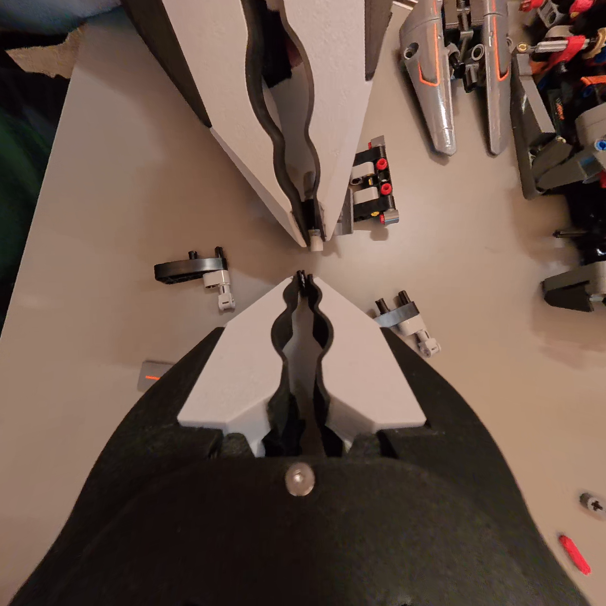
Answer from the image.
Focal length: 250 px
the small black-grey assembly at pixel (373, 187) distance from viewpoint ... 15.2 centimetres
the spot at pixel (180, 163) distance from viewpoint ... 17.3 centimetres
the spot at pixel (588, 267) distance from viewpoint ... 12.4 centimetres
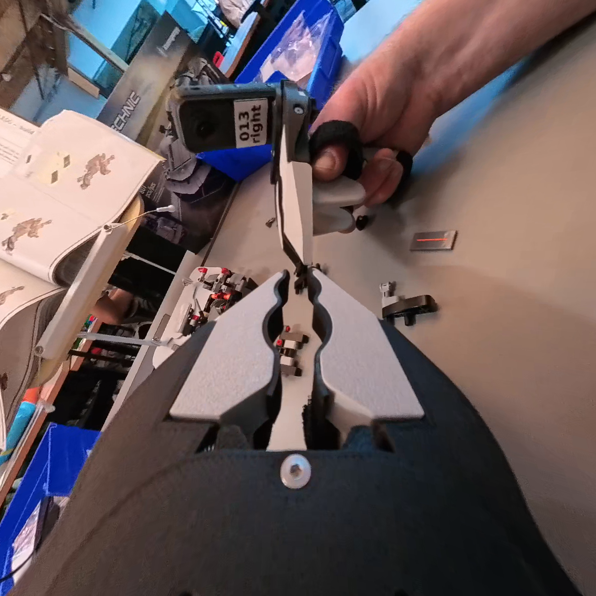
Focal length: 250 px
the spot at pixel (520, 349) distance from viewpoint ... 14.1 centimetres
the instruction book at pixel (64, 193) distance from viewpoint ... 37.3 centimetres
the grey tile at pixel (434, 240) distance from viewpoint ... 19.9 centimetres
